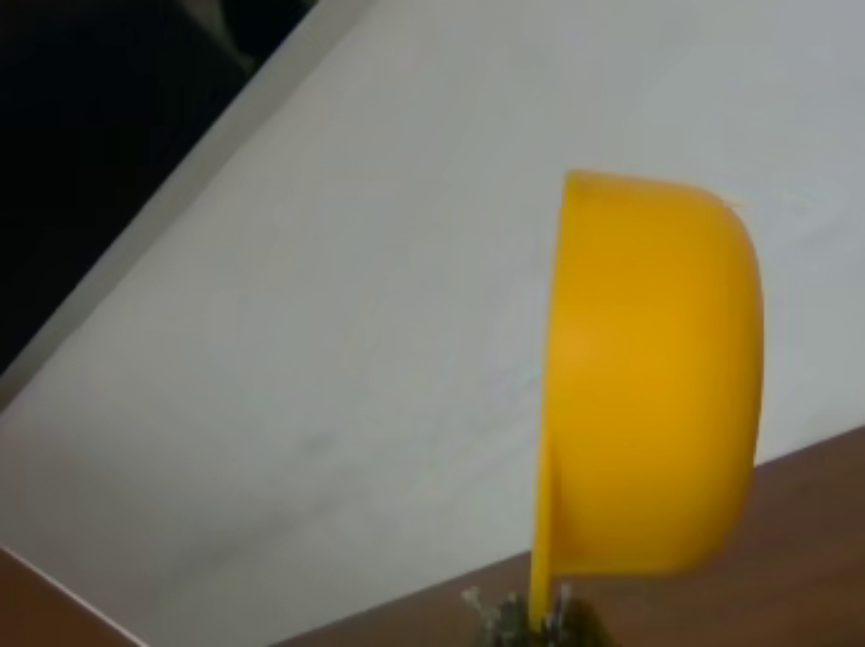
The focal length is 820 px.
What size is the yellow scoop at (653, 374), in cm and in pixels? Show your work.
True size ≈ 5.0 cm
Edges: (639, 572), (667, 184)
Apparent size = √((667 - 639)² + (572 - 184)²) = 389 px
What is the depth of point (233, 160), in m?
0.53
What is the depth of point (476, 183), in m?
0.48
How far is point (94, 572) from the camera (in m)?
0.91
